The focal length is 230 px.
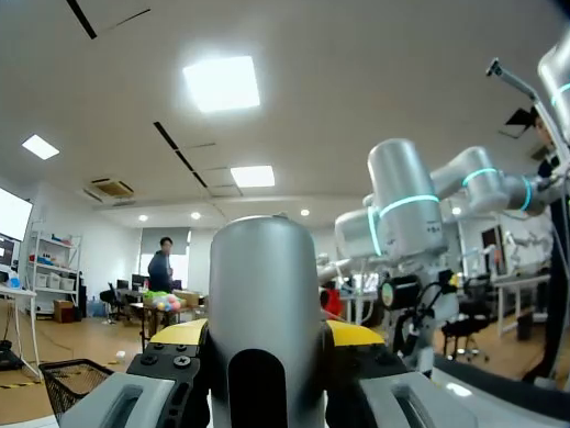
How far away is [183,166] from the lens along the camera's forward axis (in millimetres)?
3064

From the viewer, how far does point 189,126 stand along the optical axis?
2.30 meters

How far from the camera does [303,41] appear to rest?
1.45 m

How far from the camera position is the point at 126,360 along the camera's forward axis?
1.78m

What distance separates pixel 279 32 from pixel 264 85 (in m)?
0.58

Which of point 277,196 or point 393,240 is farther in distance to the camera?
point 277,196

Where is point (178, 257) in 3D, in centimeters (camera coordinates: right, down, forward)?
(-247.6, 100.3, 495.8)

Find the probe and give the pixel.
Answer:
(261, 281)

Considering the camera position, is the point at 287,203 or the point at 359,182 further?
the point at 287,203

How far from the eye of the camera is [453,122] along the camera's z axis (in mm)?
2169

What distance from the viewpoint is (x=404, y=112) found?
7.102 feet

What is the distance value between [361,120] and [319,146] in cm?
68.9

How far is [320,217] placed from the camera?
16.970 feet

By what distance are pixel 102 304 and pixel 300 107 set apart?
551.0 centimetres

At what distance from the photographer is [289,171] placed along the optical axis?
11.293ft

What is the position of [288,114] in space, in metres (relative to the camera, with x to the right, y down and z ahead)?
(0.044, -1.045, 2.291)

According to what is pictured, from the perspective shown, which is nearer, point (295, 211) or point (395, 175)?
point (395, 175)

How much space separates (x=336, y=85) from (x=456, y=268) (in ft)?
15.05
